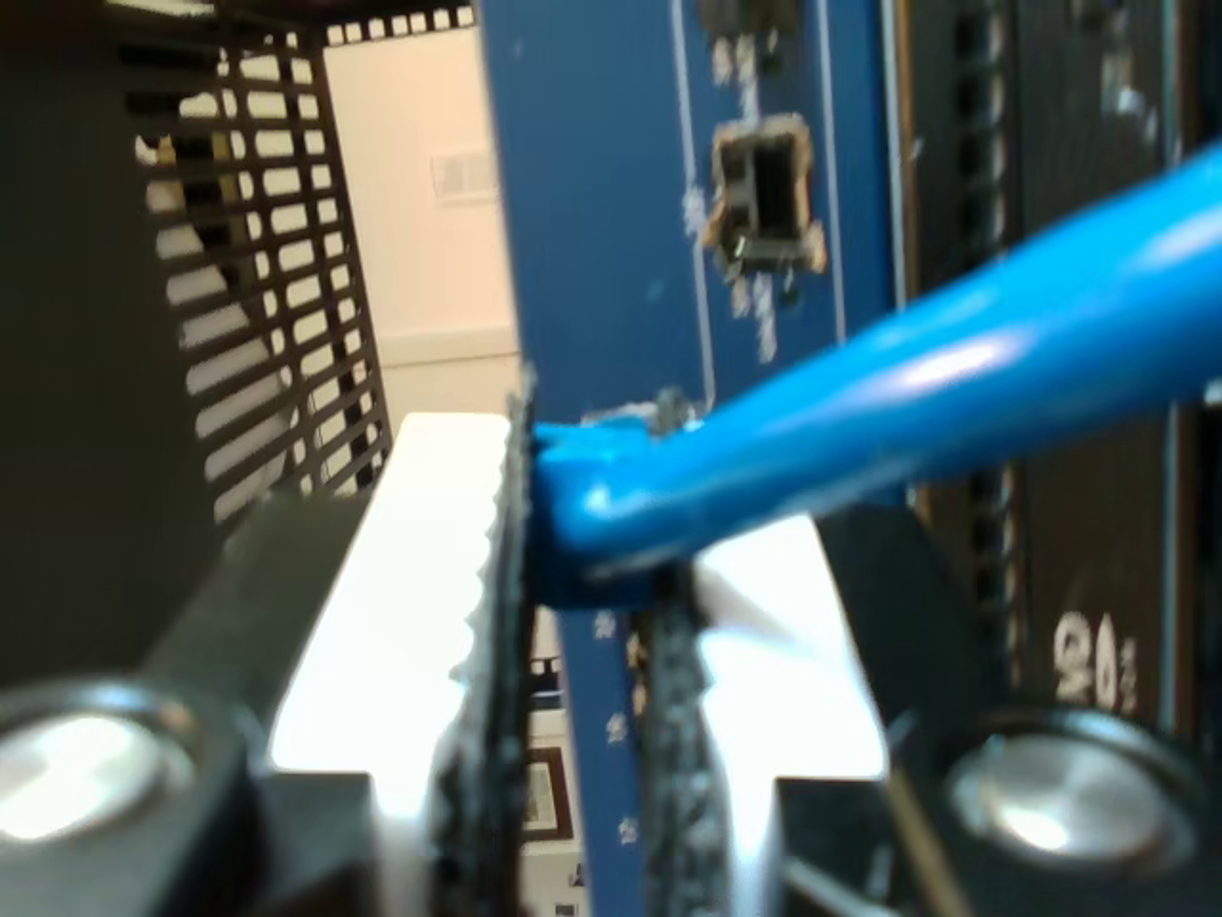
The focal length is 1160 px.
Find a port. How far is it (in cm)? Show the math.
Position in the image: (760, 230)
Opposite edges: (749, 124), (768, 272)
Size in pixels = sqrt((768 - 749)^2 + (272 - 124)^2) = 149 px
True size ≈ 1.6 cm
Depth = focal length * true size / size in pixels = 1160 * 1.6 / 149 = 12.5 cm
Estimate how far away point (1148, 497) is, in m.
0.125
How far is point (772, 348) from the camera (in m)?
0.135
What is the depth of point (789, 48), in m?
0.125
